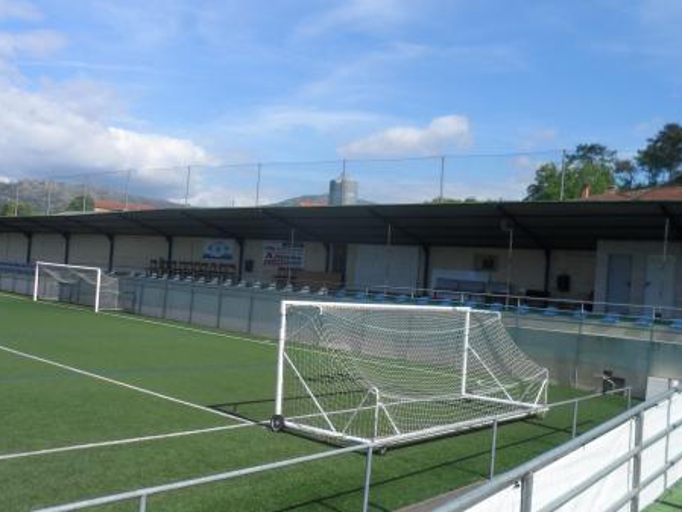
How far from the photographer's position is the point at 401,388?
14.3m

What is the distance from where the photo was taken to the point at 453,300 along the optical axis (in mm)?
26772

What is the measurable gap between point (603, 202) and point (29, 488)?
736 inches

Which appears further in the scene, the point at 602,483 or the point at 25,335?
the point at 25,335

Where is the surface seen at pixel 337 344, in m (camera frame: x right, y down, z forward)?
(-0.06, 1.73, 14.09)

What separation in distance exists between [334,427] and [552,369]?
417 inches

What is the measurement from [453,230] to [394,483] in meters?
19.8

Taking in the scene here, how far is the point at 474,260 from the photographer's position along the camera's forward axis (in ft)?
99.8

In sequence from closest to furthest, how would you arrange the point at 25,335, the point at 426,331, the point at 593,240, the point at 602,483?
the point at 602,483
the point at 426,331
the point at 25,335
the point at 593,240

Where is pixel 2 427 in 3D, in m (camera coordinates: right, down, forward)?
(-4.82, 2.44, 9.97)

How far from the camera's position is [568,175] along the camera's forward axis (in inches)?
2558

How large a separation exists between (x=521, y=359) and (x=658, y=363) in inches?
188

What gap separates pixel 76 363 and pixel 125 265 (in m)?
29.4

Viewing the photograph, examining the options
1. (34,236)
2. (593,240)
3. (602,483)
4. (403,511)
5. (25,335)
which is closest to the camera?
(602,483)

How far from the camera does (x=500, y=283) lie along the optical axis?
96.9ft

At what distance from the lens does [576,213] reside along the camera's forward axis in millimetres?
23279

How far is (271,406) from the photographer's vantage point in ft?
44.0

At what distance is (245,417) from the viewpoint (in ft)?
40.0

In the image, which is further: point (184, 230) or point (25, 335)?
point (184, 230)

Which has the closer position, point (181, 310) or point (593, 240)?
point (593, 240)

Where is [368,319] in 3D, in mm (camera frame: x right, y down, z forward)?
(782, 1838, 20706)

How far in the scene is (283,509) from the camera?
7.28 metres

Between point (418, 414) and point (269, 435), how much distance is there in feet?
10.00
